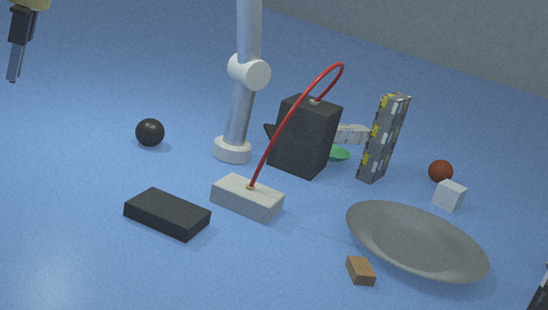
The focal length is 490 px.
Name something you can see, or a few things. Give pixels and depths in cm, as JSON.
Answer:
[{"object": "box", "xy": [383, 137], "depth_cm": 100.8}, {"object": "block", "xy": [449, 195], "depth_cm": 100.6}, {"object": "ball", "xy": [149, 132], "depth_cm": 92.9}]

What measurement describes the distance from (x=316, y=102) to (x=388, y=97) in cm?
14.7

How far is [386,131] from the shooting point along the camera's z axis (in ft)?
3.29

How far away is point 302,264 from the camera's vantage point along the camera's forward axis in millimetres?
711

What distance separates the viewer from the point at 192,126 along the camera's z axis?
1.12 metres

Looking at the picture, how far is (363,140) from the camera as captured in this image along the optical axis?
4.210 feet

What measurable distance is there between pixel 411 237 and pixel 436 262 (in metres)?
0.07

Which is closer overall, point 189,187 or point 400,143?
point 189,187

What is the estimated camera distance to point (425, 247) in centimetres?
83.6

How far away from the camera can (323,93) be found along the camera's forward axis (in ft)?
3.19

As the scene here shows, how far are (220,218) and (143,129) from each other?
0.885ft

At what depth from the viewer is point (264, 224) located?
0.79 metres

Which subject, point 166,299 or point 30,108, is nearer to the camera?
point 166,299

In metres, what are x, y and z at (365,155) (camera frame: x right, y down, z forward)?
(0.194, 0.001, 1.038)

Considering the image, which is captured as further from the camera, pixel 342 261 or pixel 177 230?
pixel 342 261

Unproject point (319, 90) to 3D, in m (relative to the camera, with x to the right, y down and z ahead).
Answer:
(0.163, -0.233, 1.750)

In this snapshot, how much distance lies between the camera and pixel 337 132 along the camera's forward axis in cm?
123.2

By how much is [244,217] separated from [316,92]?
99.0 centimetres
